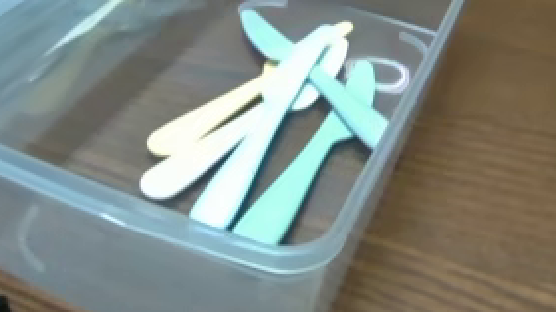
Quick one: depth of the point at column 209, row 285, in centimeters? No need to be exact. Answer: 22 cm
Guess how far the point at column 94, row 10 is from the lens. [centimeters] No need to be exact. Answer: 36 cm
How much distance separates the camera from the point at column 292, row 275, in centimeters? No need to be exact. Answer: 19 cm
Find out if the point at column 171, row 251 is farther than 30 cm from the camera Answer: no
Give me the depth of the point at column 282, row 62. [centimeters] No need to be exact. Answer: 41 cm
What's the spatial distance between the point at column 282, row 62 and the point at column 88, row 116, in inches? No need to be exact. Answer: 5 in
